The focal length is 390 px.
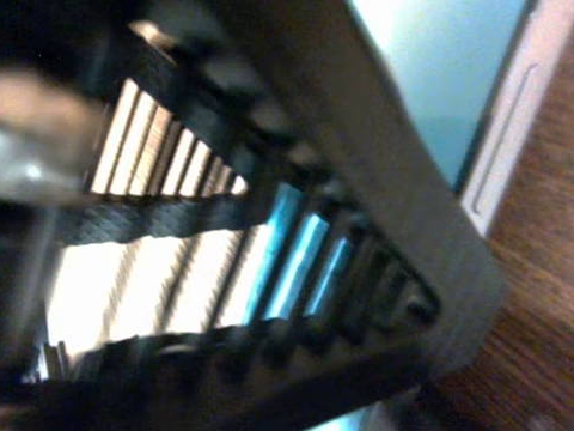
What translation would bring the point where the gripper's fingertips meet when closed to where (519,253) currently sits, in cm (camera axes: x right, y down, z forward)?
(5.2, -2.8, -1.8)

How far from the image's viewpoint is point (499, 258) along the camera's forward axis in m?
0.079

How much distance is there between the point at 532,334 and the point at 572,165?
0.100 feet

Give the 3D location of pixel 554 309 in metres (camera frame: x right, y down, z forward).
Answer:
(0.046, 0.016, 0.072)

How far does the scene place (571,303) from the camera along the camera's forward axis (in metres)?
0.070

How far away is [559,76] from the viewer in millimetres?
74

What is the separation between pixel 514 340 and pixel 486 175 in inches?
1.25

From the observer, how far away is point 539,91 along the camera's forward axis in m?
0.075

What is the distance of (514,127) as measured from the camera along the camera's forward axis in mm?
77

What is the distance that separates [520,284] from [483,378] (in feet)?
0.066

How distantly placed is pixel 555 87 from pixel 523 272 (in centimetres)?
3.4

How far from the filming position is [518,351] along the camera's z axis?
2.97 inches

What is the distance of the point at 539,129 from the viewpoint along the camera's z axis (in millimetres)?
75

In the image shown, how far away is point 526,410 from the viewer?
74mm

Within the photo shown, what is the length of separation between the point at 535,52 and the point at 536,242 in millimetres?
35

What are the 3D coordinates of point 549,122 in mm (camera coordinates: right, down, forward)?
(47, -17, 74)

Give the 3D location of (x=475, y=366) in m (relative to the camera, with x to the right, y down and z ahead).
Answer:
(0.037, 0.030, 0.081)

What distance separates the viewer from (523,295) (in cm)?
7.6

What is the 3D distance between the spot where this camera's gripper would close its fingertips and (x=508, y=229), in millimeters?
63
